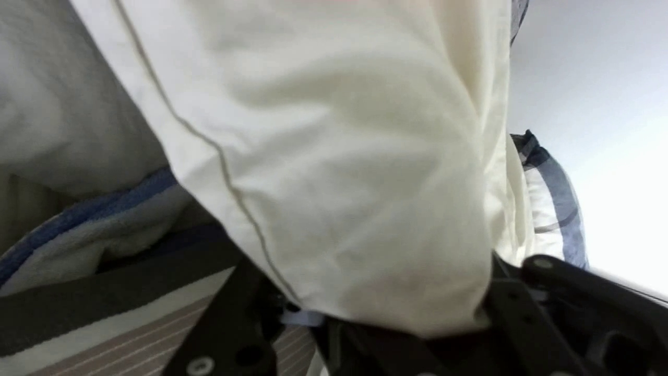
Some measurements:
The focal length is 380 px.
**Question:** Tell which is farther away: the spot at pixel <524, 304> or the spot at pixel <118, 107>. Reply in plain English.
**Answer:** It's the spot at pixel <118, 107>.

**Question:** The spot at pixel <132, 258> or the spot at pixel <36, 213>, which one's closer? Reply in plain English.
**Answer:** The spot at pixel <36, 213> is nearer the lens.

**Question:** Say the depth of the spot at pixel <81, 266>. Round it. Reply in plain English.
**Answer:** The camera is 0.22 m from the spot at pixel <81, 266>.

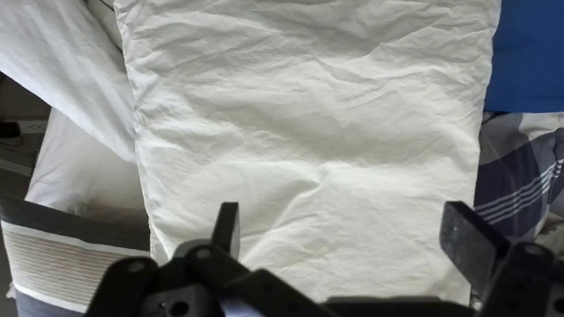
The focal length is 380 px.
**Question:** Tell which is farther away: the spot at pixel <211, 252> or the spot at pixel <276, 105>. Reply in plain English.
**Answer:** It's the spot at pixel <276, 105>.

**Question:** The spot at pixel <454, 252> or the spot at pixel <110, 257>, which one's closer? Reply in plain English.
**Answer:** The spot at pixel <454, 252> is nearer the lens.

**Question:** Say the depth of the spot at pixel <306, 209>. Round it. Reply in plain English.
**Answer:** The camera is 0.47 m from the spot at pixel <306, 209>.

